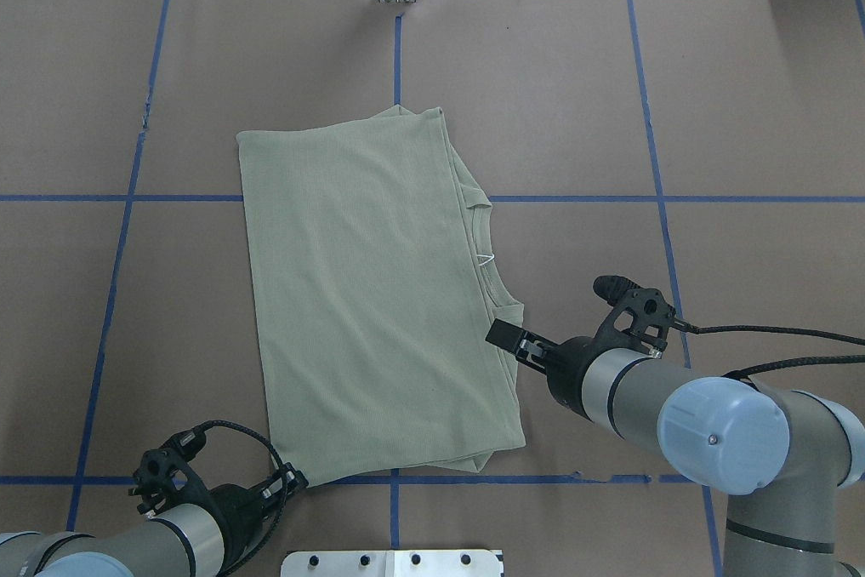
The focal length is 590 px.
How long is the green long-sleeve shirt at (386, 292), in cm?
52.8
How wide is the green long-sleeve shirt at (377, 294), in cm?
34.1
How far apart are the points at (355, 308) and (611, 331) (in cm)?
38.3
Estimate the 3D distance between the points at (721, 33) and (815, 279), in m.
0.453
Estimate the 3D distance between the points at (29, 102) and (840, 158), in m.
1.283
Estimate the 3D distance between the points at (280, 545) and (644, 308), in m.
0.515
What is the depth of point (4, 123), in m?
0.933
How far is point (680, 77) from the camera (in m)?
0.981
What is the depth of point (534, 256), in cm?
86.7
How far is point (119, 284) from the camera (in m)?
0.847
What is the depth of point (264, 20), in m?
1.020
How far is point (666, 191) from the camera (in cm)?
90.5
